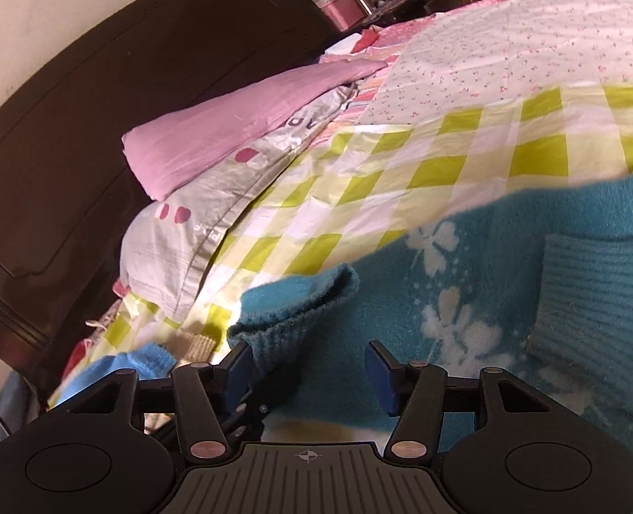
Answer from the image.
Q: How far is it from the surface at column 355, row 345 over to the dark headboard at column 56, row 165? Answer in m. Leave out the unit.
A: 0.833
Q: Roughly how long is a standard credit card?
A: A standard credit card is about 8.6 cm long.
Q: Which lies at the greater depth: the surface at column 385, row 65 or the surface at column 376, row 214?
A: surface at column 385, row 65
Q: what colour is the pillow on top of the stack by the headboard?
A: Pink
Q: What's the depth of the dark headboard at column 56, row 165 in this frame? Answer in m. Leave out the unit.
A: 0.642
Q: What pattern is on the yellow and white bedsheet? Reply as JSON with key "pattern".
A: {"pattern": "checkered"}
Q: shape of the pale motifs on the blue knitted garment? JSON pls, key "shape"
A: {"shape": "flower"}
